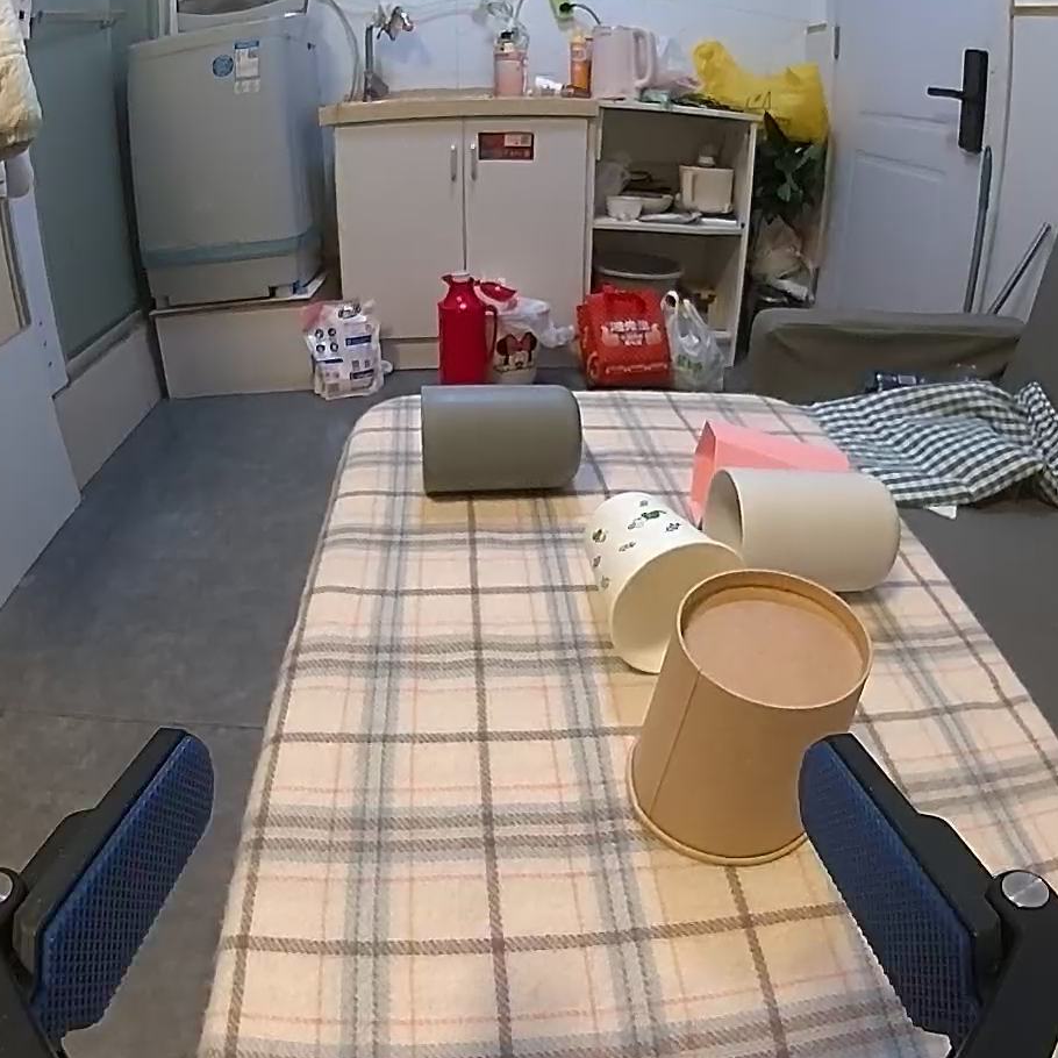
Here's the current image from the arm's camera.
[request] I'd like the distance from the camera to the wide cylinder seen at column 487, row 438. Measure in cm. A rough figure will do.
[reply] 45 centimeters
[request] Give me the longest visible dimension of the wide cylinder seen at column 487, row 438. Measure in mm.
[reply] 102 millimeters
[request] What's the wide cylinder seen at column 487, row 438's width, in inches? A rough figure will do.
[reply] 3 inches
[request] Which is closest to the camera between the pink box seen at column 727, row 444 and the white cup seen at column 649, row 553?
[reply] the white cup
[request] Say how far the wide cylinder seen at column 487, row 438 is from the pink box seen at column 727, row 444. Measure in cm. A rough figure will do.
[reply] 15 centimeters
